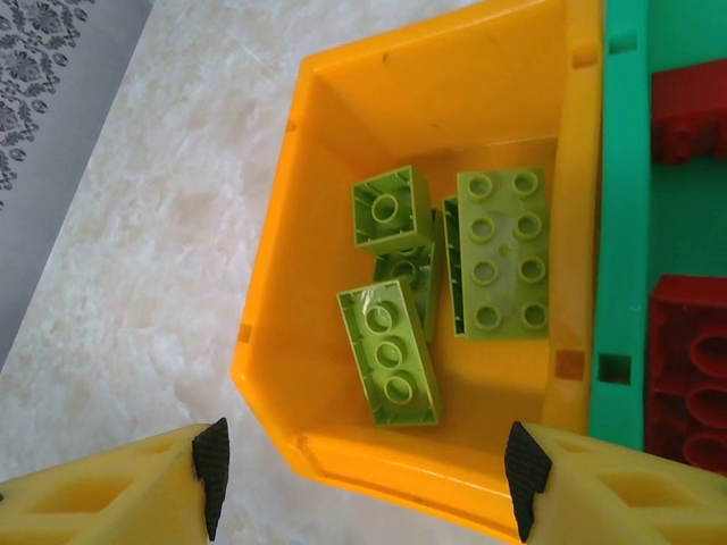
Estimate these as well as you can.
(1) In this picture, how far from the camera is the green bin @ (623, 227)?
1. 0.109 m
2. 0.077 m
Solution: 1
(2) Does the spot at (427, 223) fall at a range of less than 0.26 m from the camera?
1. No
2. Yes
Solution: 2
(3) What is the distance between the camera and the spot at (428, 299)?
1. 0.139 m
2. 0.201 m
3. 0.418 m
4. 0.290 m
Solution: 2
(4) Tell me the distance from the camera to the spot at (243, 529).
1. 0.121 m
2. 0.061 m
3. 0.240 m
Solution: 3
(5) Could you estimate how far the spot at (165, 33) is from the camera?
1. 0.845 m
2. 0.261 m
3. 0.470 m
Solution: 3
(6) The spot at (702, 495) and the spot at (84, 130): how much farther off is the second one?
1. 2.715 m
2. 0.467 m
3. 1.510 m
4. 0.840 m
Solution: 2
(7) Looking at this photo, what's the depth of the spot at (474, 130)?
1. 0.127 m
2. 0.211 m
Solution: 2
